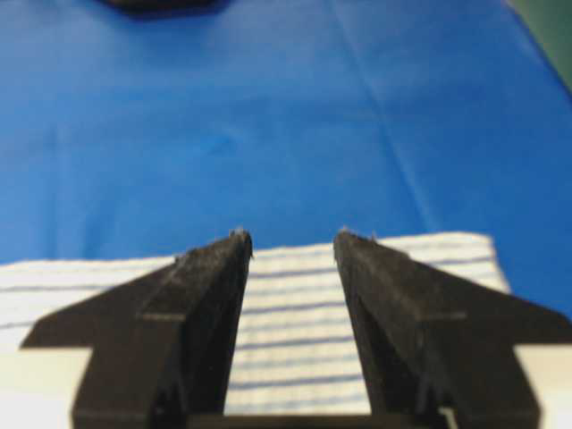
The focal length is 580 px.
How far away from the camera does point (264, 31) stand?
60.3 centimetres

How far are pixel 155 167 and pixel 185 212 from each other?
2.23 inches

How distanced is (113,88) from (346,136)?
8.85 inches

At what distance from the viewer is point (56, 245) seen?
0.429m

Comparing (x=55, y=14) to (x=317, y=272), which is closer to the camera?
(x=317, y=272)

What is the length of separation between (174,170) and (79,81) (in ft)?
0.520

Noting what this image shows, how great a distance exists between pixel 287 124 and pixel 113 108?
0.159m

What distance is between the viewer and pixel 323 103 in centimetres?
53.0

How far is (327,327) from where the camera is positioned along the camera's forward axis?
38.3 centimetres

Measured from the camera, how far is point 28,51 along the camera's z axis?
1.923 ft

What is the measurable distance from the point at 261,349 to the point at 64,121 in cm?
28.5

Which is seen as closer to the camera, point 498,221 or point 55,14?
point 498,221

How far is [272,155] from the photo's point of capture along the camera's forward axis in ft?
1.602

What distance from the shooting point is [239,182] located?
0.468 m

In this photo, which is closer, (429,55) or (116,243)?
(116,243)

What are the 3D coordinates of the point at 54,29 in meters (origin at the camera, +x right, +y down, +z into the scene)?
(-0.240, -0.203, 0.609)

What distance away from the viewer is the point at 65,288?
1.325 feet

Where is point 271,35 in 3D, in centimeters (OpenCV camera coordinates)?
(-1.2, -19.3, 59.9)

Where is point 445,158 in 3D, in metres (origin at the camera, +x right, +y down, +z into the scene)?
(0.136, -0.054, 0.486)

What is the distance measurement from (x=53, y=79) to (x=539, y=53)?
47.7 centimetres

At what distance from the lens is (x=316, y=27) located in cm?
60.8
